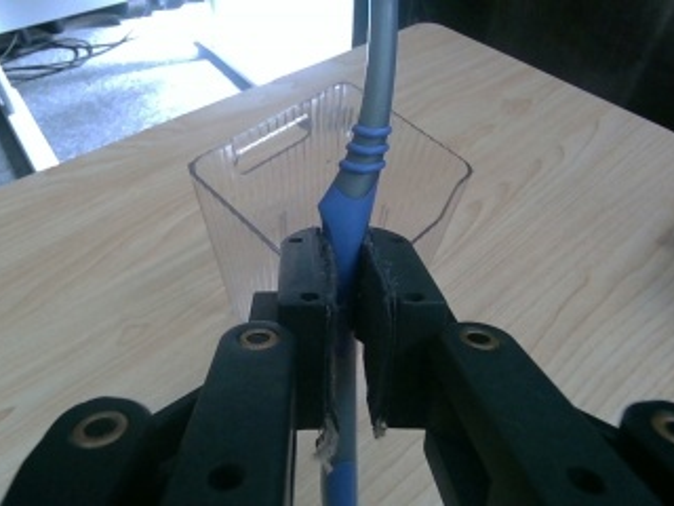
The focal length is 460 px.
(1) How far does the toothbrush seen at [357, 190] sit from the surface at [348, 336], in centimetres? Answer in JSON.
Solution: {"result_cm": 3.2}
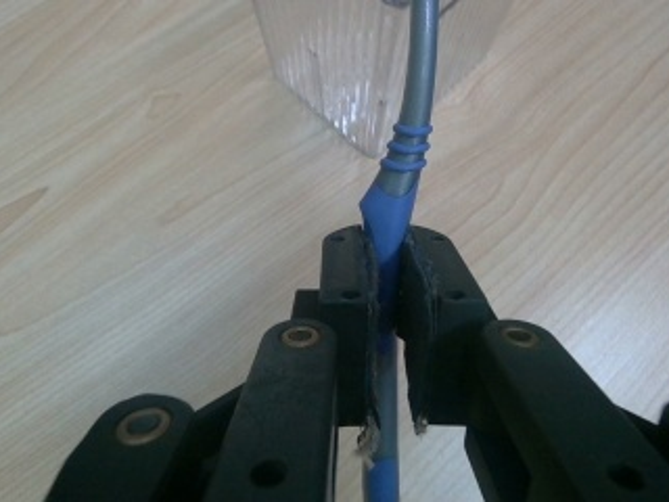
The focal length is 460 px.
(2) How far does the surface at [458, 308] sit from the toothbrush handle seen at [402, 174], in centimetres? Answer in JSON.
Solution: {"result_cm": 3.1}
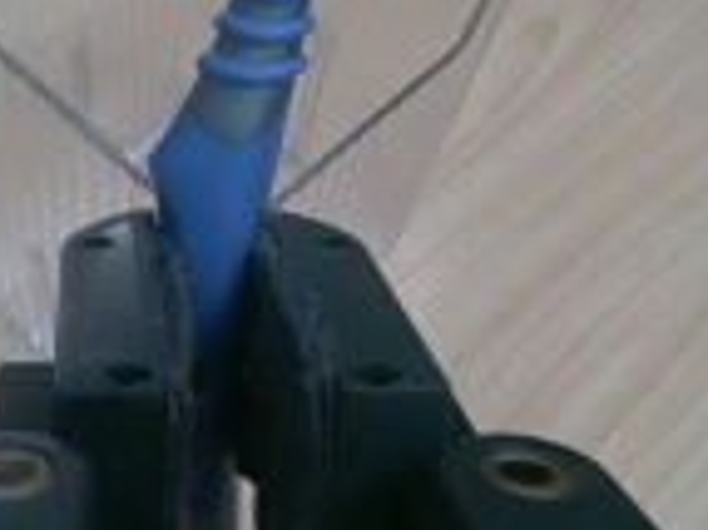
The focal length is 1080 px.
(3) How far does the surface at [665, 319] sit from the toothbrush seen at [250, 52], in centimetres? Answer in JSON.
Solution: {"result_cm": 24.3}
